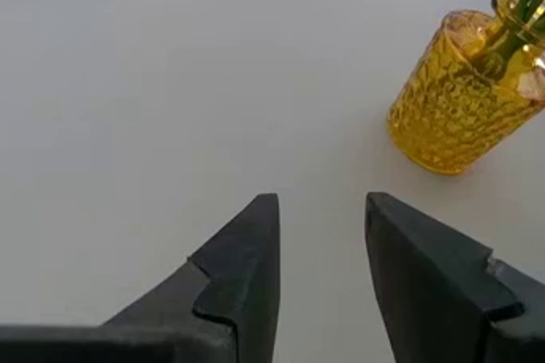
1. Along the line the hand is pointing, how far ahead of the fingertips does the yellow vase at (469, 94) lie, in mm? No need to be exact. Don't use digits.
one hundred sixty millimetres
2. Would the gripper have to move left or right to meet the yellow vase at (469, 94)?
right
